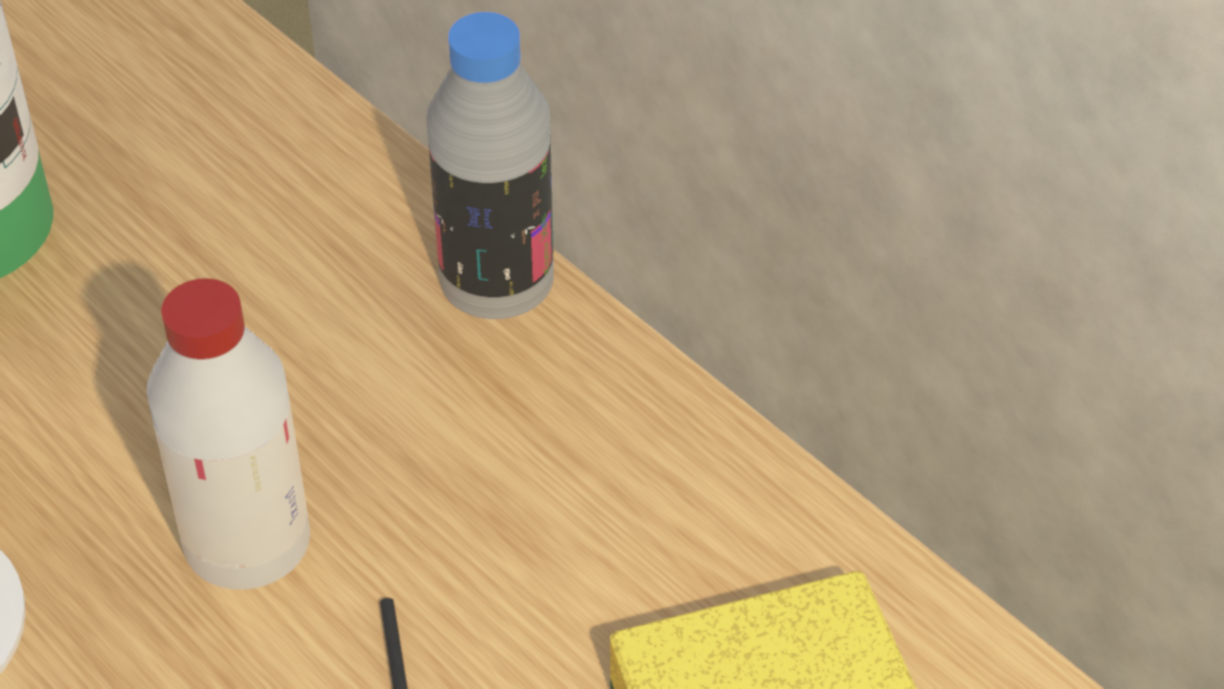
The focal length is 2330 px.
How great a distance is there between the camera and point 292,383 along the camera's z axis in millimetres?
1049

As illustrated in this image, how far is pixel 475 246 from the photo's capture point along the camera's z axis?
103.9cm

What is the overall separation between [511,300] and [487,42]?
0.140m

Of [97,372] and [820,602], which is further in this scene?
[97,372]

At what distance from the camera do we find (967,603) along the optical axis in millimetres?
972

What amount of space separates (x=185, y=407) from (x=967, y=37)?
1.759 ft

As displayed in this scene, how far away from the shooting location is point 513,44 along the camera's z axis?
975 mm

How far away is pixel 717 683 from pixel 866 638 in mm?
63

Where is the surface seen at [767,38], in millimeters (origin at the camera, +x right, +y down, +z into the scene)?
(93, -182, 1390)

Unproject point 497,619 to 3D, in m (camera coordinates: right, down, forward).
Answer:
(-0.047, 0.114, 0.967)

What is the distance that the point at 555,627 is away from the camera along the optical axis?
964 mm

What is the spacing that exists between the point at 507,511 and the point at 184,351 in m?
0.182

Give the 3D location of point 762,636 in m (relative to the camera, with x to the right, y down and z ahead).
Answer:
(0.059, 0.115, 0.917)

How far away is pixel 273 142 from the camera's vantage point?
1150mm

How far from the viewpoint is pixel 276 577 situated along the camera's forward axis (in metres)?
0.978

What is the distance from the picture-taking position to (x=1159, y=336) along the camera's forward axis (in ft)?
4.141

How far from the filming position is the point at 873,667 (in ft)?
2.980

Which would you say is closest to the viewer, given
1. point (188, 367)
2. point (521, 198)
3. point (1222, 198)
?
point (188, 367)

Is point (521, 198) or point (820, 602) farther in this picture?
point (521, 198)

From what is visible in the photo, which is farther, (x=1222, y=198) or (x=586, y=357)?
(x=1222, y=198)

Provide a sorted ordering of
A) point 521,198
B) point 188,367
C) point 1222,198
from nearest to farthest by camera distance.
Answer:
point 188,367 → point 521,198 → point 1222,198

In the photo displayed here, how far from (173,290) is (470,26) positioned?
183 millimetres

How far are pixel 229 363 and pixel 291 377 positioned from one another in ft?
0.532
